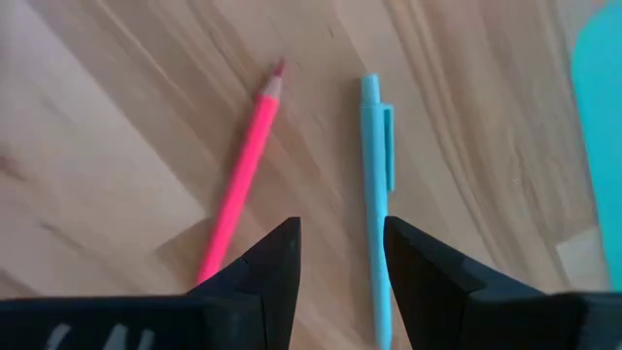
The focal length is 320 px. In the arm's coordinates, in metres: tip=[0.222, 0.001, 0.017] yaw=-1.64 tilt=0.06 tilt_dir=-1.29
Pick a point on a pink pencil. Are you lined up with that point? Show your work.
Pink pencil: pixel (239, 175)
Where the gripper would land: (336, 193)
Offset right in the image: about -0.041 m
Offset up in the image: about 0.010 m
Image right, in the arm's axes = (cos(yaw), sin(yaw)) = (cos(-1.64), sin(-1.64)) = (-0.069, -0.998)
Image up, in the arm's axes = (-sin(yaw), cos(yaw)) = (0.998, -0.069)
Move = offset right * image right + offset up * image up = -0.041 * (-0.069, -0.998) + 0.010 * (0.998, -0.069) = (0.013, 0.040) m
New position = tip + move = (0.222, 0.001) + (0.013, 0.040) = (0.235, 0.041) m
Distance to move = sqrt(0.013^2 + 0.040^2) = 0.042 m
Lined up (within 0.02 m)? 0.042 >= 0.02, so no
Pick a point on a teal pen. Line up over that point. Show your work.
Teal pen: pixel (377, 194)
Where the gripper would land: (336, 193)
Offset right in the image: about 0.017 m
Offset up in the image: about 0.000 m
Image right, in the arm's axes = (cos(yaw), sin(yaw)) = (cos(-1.64), sin(-1.64)) = (-0.069, -0.998)
Image up, in the arm's axes = (-sin(yaw), cos(yaw)) = (0.998, -0.069)
Move = offset right * image right + offset up * image up = 0.017 * (-0.069, -0.998) + 0.000 * (0.998, -0.069) = (-0.001, -0.017) m
New position = tip + move = (0.222, 0.001) + (-0.001, -0.017) = (0.221, -0.016) m
Distance to move = sqrt((-0.001)^2 + (-0.017)^2) = 0.017 m
Lined up already (within 0.02 m)? 0.017 < 0.02, so yes
